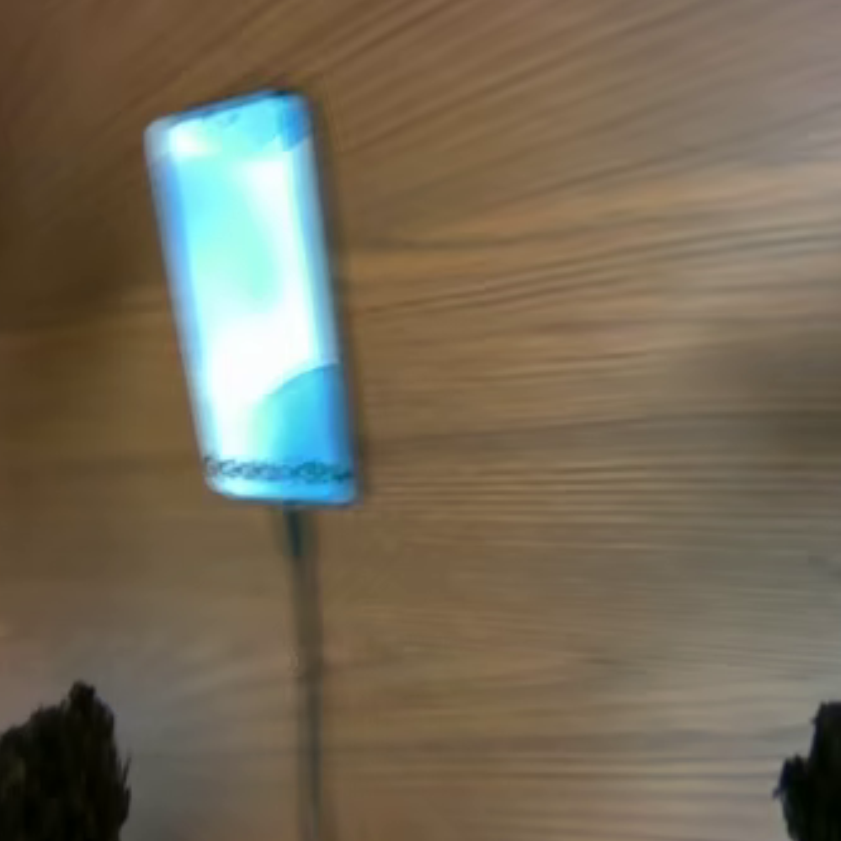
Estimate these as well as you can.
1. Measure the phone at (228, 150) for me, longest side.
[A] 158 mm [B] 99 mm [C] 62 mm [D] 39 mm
[A] 158 mm
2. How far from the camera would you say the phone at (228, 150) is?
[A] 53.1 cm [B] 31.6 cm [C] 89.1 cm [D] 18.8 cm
[B] 31.6 cm
